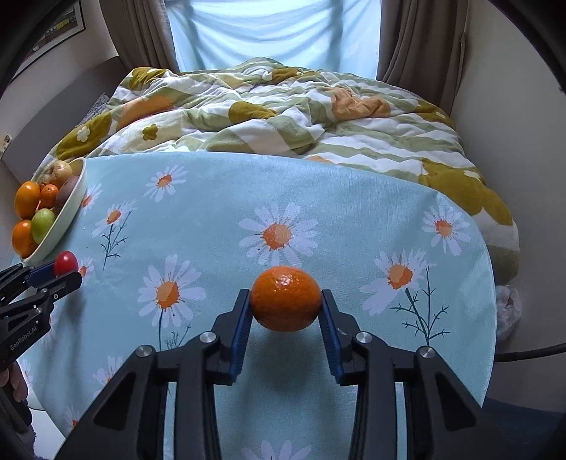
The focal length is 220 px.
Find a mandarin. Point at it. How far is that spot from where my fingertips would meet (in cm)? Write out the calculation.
Where the fingertips would meet: pixel (285, 302), depth ~ 12.9 cm
Mandarin: pixel (286, 299), depth ~ 10.3 cm
Forward = object depth - fingertip depth = 10.3 - 12.9 = -2.6 cm
Right of the fingertips ~ 0.0 cm
Down from the fingertips ~ -0.9 cm
Total distance = sqrt(forward**2 + right**2 + down**2) = sqrt((-2.6)**2 + 0.0**2 + (-0.9)**2) = 2.8 cm
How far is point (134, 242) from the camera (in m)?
0.17
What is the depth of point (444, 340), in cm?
11.5
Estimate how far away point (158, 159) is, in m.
0.23
